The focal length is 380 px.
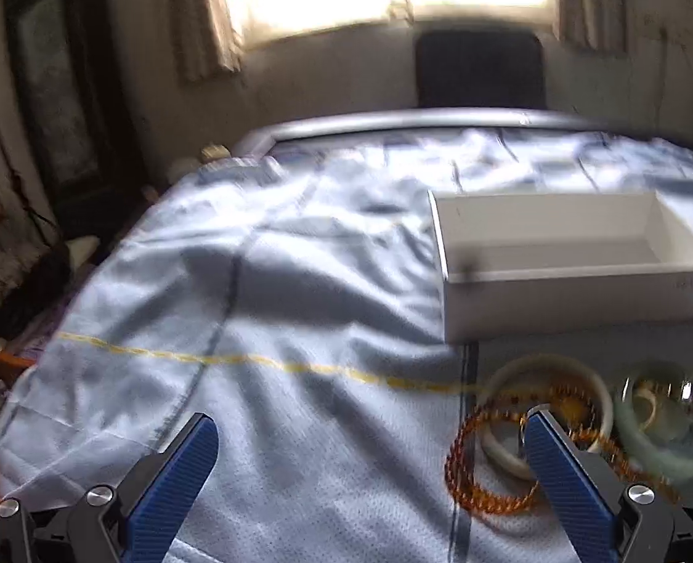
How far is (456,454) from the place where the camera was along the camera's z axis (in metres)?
0.155

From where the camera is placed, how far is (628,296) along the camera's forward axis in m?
0.168

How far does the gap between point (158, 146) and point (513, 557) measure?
170.8 centimetres

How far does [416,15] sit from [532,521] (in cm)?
131.7

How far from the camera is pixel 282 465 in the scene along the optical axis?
0.540ft

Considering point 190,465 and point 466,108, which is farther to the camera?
point 466,108

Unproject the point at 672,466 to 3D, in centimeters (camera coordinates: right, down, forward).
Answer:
(14.6, 8.1, 10.7)

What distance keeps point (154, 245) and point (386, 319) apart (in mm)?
227

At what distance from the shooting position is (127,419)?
19.4cm

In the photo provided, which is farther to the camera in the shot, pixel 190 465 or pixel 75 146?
pixel 75 146

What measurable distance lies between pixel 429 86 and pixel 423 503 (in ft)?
4.048

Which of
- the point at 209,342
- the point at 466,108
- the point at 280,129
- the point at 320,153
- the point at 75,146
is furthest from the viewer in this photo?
the point at 75,146

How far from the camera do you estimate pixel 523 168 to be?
36.6 centimetres

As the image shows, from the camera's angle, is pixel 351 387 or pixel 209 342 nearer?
pixel 351 387

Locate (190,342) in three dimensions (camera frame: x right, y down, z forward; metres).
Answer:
(-0.107, 0.040, 0.242)

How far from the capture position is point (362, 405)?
0.182 meters

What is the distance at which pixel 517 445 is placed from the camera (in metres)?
0.152

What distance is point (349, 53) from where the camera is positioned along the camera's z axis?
113.3 centimetres

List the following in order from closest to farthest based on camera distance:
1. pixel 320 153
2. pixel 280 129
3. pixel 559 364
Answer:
pixel 559 364 < pixel 320 153 < pixel 280 129

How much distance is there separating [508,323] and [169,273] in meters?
0.249

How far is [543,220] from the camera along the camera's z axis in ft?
0.817

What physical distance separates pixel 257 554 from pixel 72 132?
1.705m

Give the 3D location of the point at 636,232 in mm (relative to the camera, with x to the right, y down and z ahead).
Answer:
(231, -45, 238)
